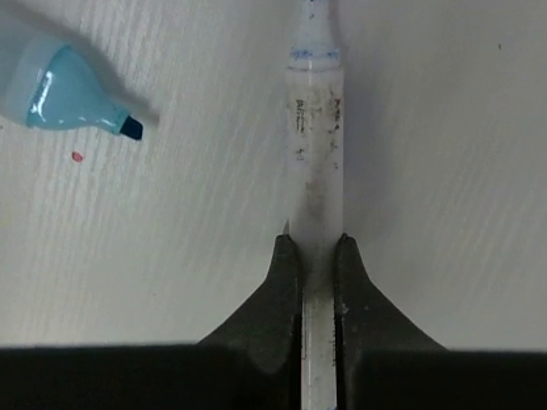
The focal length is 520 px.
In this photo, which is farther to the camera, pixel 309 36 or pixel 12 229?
pixel 12 229

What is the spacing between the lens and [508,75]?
5.25 inches

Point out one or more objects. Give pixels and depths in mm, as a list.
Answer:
- pen (314,118): 123 mm

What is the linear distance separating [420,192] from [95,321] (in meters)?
0.107

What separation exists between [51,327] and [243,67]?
0.330 feet

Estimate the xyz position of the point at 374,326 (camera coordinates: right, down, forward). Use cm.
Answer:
(1.7, 2.0, 8.5)

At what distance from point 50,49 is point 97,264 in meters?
0.064

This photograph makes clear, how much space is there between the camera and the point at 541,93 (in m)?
0.135

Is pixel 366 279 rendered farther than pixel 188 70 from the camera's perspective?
No

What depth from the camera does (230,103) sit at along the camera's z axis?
139mm

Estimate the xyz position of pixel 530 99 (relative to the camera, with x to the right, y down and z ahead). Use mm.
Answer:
(72, -29, 135)

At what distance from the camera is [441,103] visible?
137 mm

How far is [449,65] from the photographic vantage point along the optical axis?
0.436 ft

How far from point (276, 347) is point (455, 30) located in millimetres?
97

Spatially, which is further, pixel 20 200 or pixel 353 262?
pixel 20 200

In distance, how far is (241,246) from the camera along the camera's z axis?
0.155 m

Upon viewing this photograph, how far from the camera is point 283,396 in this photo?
0.155ft

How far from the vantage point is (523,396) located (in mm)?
32
